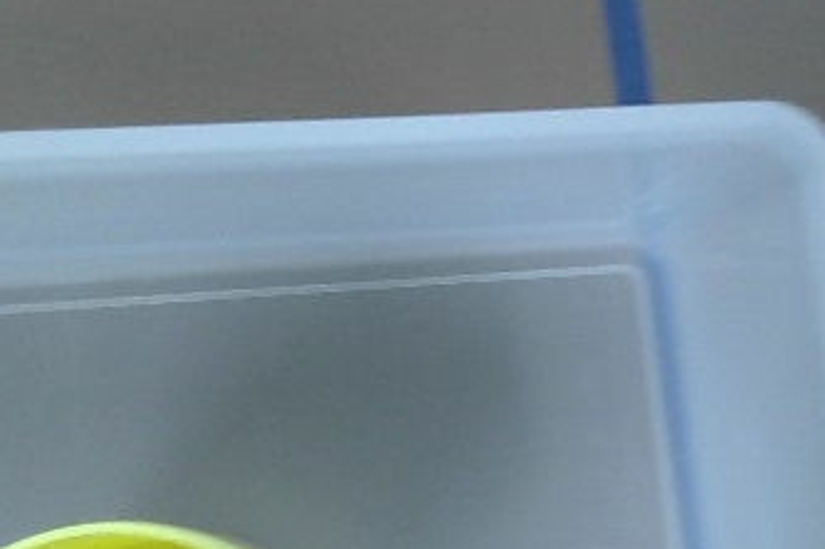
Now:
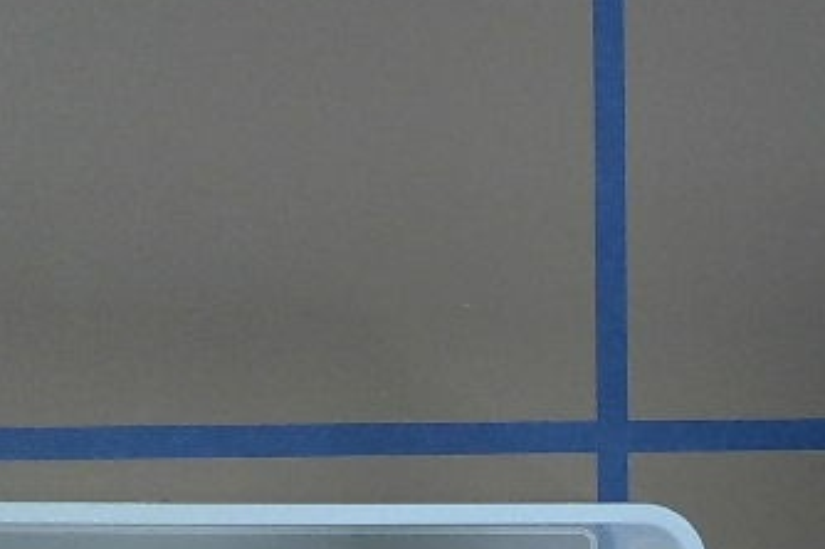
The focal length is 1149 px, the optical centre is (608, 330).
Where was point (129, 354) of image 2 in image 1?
[56, 99]
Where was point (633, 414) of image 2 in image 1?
hidden
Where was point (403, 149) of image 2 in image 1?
out of view
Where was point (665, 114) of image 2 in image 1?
out of view
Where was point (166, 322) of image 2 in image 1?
[98, 58]
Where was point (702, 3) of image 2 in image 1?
out of view
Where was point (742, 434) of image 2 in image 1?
hidden
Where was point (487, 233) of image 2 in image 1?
out of view
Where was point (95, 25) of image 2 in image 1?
out of view
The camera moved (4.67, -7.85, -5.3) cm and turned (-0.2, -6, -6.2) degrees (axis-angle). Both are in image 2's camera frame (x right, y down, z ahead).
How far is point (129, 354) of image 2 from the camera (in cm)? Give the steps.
Match in image 1: (56, 99)
Lens distortion: small
Without the rotation = (56, 99) rotated by (0.2, 6, 6.2) degrees = (224, 55)
Disparity in y = 55 - 354 = -299 px
Pixels from centre = 55 - 330 = -275 px
Depth = (focal length * move down - pixels from centre * move ahead) / disparity = (1149 * (-7.85) - (-275) * (-5.3)) / (-299) = (-9019.65 - 1457.5) / (-299) = -10477.15 / (-299) = 35.0 cm
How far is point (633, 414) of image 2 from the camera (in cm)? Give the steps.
Match in image 1: hidden, so can't triangulate
Depth ≈ 36.5 cm
